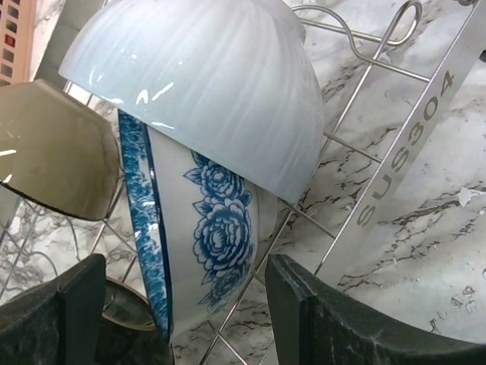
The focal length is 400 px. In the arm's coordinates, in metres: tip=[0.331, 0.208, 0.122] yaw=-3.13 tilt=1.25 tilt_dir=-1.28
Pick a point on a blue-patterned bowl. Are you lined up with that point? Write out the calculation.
Blue-patterned bowl: pixel (195, 211)
Going straight down, the gripper lands at: (307, 281)
Gap right in the image ~ 0.018 m, ignoring height (the point only appears left of the landing spot because of the viewpoint)
Gap up in the image ~ 0.012 m
Image right, in the arm's axes = (cos(yaw), sin(yaw)) = (cos(-3.13), sin(-3.13)) = (-1.000, -0.012)
Image up, in the arm's axes = (-sin(yaw), cos(yaw)) = (0.012, -1.000)
Move = gap right * image right + gap up * image up = 0.018 * (-1.000, -0.012) + 0.012 * (0.012, -1.000) = (-0.018, -0.012) m
Target = tip + move = (0.331, 0.208) + (-0.018, -0.012) = (0.313, 0.196) m
Length of the move = sqrt((-0.018)**2 + (-0.012)**2) = 0.022 m
Lined up (within 0.02 m)? 0.022 >= 0.02, so no
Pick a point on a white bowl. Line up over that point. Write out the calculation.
White bowl: pixel (201, 57)
Going straight down, the gripper lands at: (307, 281)
Gap right in the image ~ 0.028 m, ignoring height (the point only appears left of the landing spot because of the viewpoint)
Gap up in the image ~ 0.061 m
Image right, in the arm's axes = (cos(yaw), sin(yaw)) = (cos(-3.13), sin(-3.13)) = (-1.000, -0.012)
Image up, in the arm's axes = (-sin(yaw), cos(yaw)) = (0.012, -1.000)
Move = gap right * image right + gap up * image up = 0.028 * (-1.000, -0.012) + 0.061 * (0.012, -1.000) = (-0.027, -0.061) m
Target = tip + move = (0.331, 0.208) + (-0.027, -0.061) = (0.304, 0.147) m
Length of the move = sqrt((-0.027)**2 + (-0.061)**2) = 0.067 m
Lined up before moving (within 0.02 m)? 0.067 >= 0.02, so no
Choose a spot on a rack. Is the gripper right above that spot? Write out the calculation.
Rack: pixel (344, 238)
Going straight down, the gripper lands at: (307, 281)
Gap right in the image ~ 0.047 m
Gap up in the image ~ 0.007 m
Image right, in the arm's axes = (cos(yaw), sin(yaw)) = (cos(-3.13), sin(-3.13)) = (-1.000, -0.012)
Image up, in the arm's axes = (-sin(yaw), cos(yaw)) = (0.012, -1.000)
Move = gap right * image right + gap up * image up = 0.047 * (-1.000, -0.012) + 0.007 * (0.012, -1.000) = (-0.047, -0.008) m
Target = tip + move = (0.331, 0.208) + (-0.047, -0.008) = (0.284, 0.200) m
Length of the move = sqrt((-0.047)**2 + (-0.008)**2) = 0.048 m
Lined up (within 0.02 m)? 0.048 >= 0.02, so no
